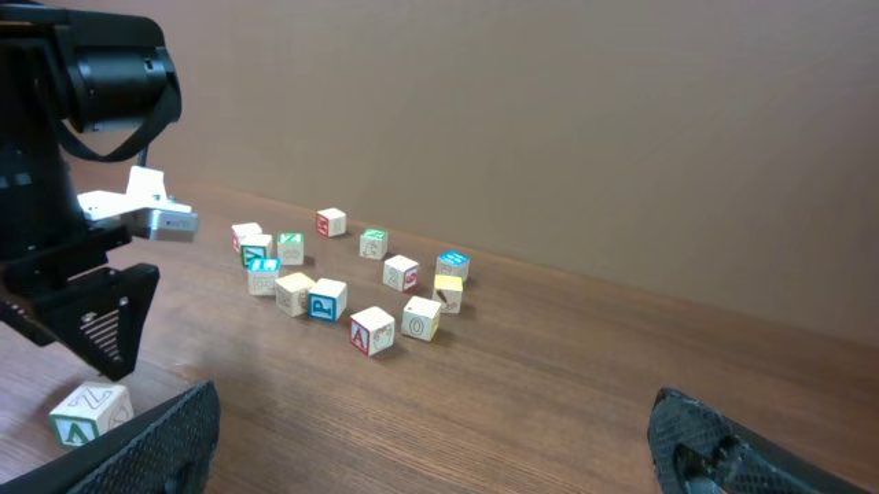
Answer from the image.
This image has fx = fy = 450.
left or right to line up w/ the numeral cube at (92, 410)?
left

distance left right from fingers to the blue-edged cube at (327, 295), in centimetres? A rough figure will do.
left 11

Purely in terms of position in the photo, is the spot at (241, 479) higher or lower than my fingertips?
lower

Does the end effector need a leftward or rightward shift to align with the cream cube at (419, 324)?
left

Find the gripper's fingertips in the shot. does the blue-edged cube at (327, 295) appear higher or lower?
higher

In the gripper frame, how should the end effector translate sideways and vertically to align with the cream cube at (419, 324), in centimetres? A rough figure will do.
left 2; down 17

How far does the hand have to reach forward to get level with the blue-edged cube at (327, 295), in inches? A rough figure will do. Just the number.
12

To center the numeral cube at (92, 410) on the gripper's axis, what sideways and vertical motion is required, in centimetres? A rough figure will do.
left 22; down 14

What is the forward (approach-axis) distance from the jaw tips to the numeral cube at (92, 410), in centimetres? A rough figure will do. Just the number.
14

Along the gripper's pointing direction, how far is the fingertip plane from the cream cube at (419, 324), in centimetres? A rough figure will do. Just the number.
28

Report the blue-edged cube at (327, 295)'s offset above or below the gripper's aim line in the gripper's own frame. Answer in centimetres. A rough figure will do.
down 15

